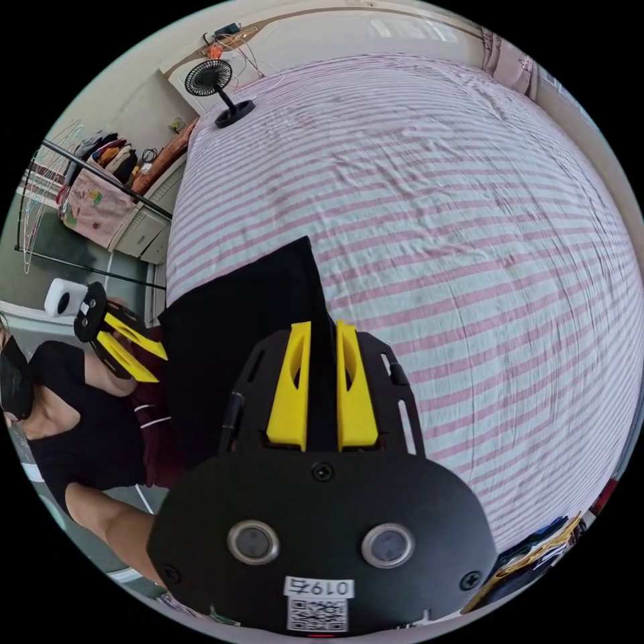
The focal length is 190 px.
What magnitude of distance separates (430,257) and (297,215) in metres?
0.300

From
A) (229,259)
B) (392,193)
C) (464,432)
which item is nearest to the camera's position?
(464,432)

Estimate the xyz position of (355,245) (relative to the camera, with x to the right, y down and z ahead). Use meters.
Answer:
(0.063, -0.157, 0.345)

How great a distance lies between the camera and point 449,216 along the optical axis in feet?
0.991

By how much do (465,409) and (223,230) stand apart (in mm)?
693

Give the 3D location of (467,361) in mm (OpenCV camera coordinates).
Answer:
(238, 58, 253)

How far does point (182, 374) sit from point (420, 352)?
0.537 meters

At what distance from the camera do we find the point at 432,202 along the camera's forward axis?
12.36 inches

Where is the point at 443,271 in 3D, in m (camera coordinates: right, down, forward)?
(0.215, -0.099, 0.290)

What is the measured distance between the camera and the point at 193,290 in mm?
410

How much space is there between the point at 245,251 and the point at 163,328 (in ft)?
1.090

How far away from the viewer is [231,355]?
0.361 metres

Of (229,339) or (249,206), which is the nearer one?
(229,339)

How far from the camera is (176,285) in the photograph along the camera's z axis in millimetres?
471

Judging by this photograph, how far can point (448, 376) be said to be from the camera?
0.850 feet

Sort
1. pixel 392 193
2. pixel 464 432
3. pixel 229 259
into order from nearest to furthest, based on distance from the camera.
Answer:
pixel 464 432 < pixel 392 193 < pixel 229 259

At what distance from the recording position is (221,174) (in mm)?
497

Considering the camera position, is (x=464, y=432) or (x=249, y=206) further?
(x=249, y=206)

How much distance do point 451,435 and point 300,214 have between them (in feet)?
1.780

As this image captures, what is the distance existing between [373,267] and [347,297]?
0.073 m

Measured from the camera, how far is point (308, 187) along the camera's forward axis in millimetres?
392

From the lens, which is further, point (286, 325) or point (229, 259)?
point (229, 259)

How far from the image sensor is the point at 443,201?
30.7 cm
